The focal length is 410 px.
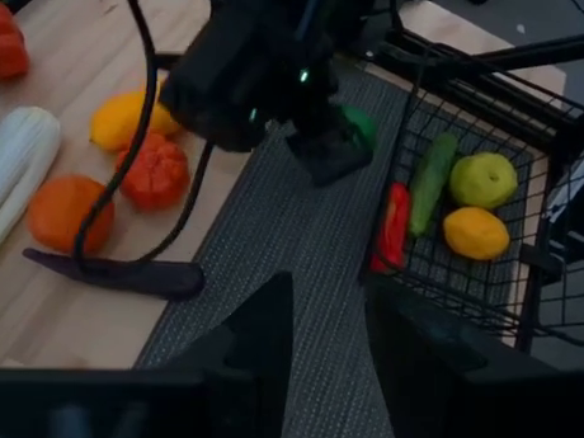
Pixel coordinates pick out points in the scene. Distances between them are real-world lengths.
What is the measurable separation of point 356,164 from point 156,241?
0.762ft

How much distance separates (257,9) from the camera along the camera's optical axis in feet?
0.761

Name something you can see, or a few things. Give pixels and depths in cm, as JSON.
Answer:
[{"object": "basket", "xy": [483, 206], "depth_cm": 49.9}]

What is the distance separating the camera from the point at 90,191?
0.381 m

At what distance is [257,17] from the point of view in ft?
0.761

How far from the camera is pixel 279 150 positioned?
1.672 ft

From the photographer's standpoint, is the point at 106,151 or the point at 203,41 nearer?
the point at 203,41

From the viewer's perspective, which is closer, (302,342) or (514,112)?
(302,342)

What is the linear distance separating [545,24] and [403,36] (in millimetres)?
2227

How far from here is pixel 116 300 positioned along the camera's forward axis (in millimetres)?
404

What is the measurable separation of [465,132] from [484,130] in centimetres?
3.5

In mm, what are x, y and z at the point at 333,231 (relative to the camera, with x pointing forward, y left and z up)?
(482, -48, -15)

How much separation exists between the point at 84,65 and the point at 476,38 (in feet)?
1.939

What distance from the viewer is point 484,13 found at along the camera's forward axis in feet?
7.163

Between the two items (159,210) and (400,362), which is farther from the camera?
(159,210)

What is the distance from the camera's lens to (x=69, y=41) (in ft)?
1.678

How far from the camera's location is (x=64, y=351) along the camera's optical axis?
1.239ft

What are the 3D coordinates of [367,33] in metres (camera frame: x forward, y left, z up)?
(0.584, -0.107, 0.264)
